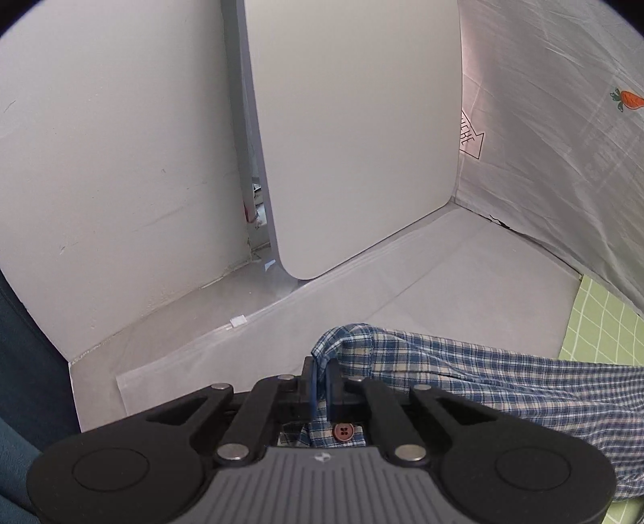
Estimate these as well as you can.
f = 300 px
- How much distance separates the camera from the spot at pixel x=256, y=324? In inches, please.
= 11.8
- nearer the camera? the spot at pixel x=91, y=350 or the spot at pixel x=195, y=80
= spot at pixel x=195, y=80
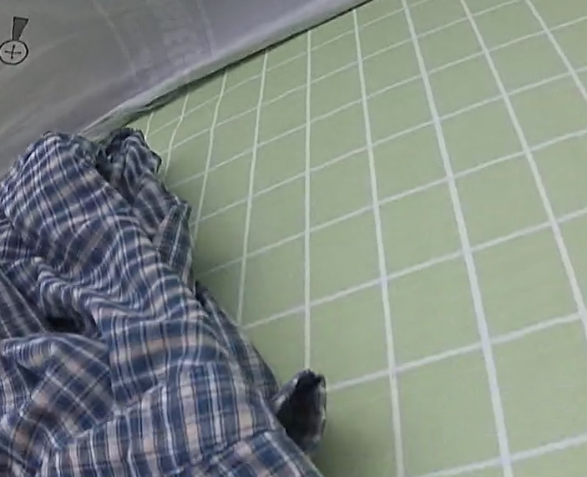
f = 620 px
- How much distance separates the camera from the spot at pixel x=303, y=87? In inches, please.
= 16.3
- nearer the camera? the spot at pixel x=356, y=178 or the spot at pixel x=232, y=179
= spot at pixel x=356, y=178
